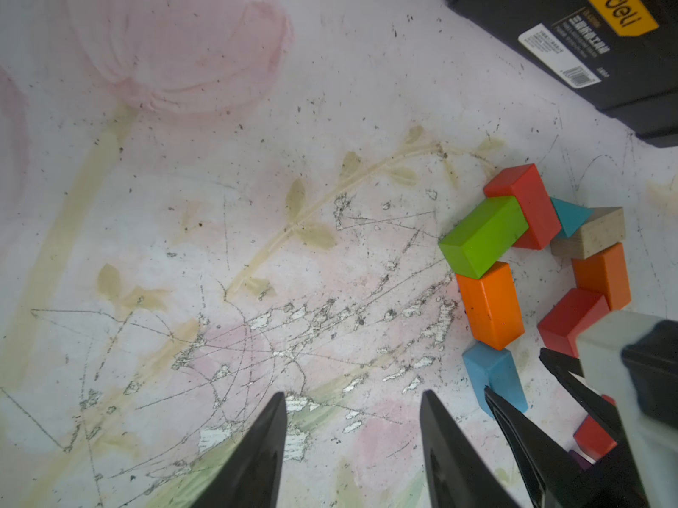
The alignment correction needed for the teal triangle at (573, 214) in the gripper's frame is 7.3in right and 0.1in up.
The green brick at (488, 231) lies roughly 6.5in from the fingertips.
The light blue brick at (491, 364) lies to the gripper's right.
Projected onto the approach axis, the distance from the fingertips to the light blue brick at (491, 364) comes to 4.1in.
